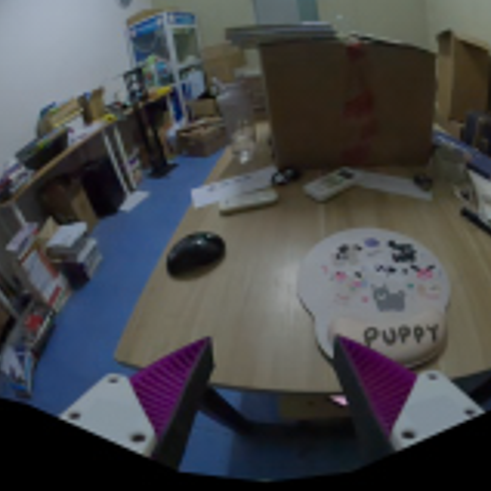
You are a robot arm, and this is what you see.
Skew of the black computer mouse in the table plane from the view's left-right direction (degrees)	22
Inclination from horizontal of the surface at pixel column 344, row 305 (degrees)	2
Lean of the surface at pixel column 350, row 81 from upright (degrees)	1
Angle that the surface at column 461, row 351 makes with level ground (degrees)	0
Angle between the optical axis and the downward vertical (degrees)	50
